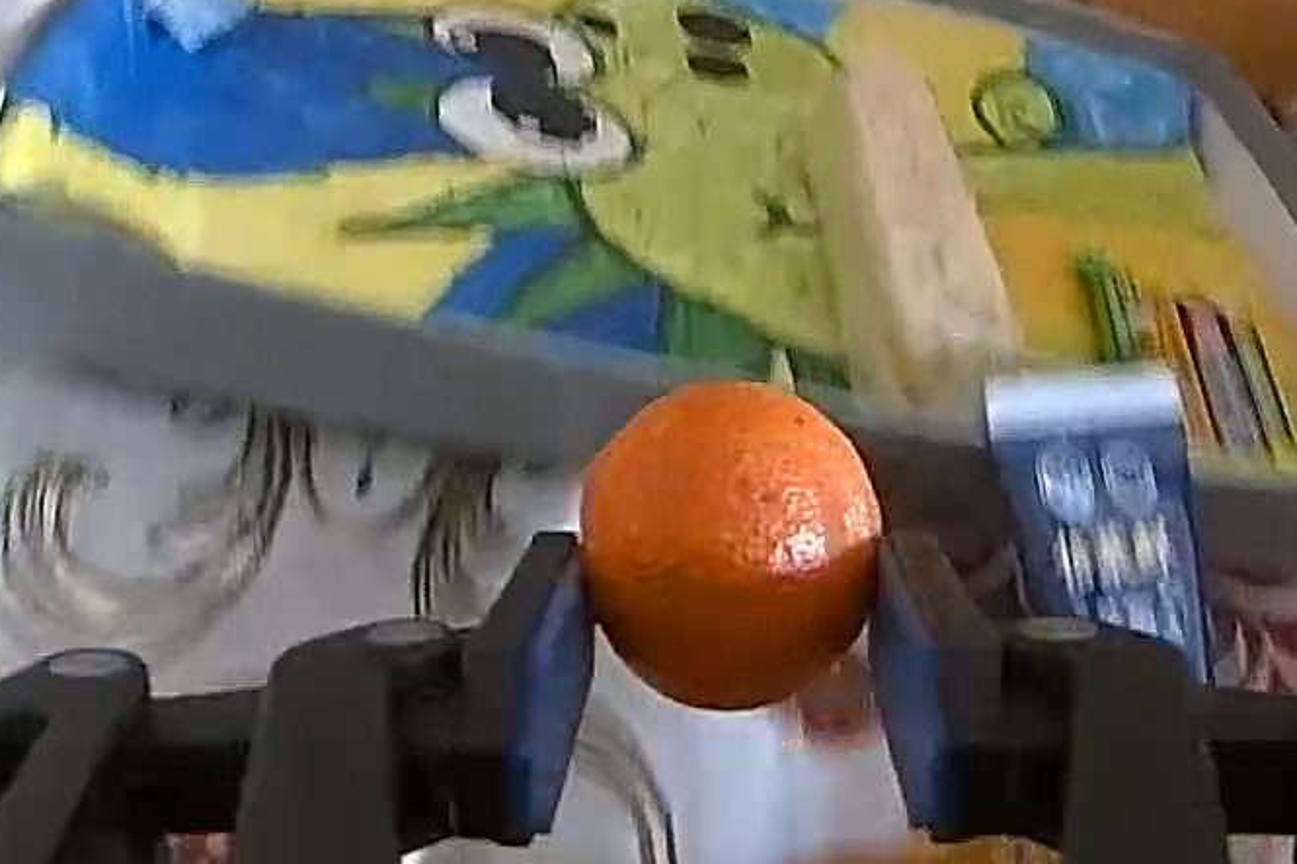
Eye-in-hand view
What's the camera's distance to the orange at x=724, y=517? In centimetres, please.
About 13.6 cm.

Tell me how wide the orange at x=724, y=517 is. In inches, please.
About 1.1 in.

